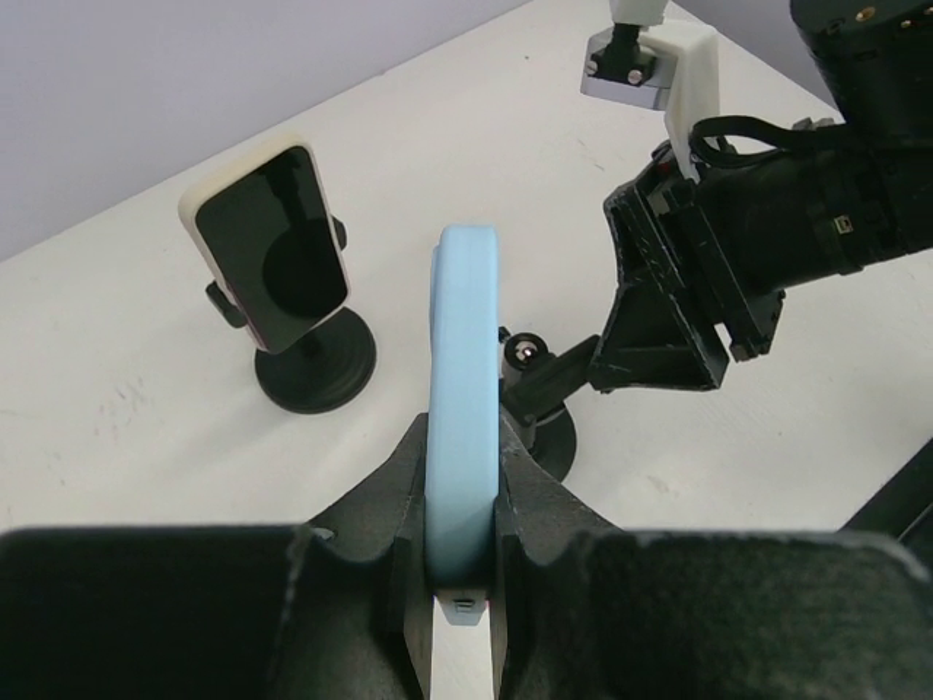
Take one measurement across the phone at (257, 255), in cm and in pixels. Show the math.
Real size ≈ 7.4 cm
Edge pixels: (216, 278), (330, 215)
Size in pixels = √((330 - 216)² + (278 - 215)²) = 130 px
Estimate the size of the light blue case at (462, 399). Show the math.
Real size ≈ 6.9 cm
Edge pixels: (462, 226), (462, 585)
Size in pixels = 585 - 226 = 359 px
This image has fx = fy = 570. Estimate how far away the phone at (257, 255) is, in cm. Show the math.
Distance = focal length · real size / size in pixels = 570 · 7.4 / 130 = 32.4 cm
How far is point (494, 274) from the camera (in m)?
0.115
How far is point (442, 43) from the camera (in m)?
0.742
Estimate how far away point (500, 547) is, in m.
0.071
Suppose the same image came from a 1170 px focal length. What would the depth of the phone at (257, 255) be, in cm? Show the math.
Distance = focal length · real size / size in pixels = 1170 · 7.4 / 130 = 66.6 cm
